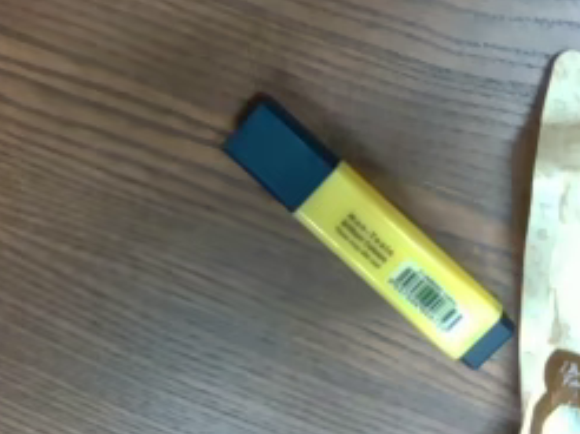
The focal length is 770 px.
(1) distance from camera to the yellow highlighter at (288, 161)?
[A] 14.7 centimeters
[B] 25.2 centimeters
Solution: [B]
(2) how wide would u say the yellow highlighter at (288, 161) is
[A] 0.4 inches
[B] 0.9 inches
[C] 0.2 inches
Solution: [B]
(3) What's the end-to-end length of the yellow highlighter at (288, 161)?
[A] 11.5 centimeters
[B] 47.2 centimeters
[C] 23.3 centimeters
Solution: [A]
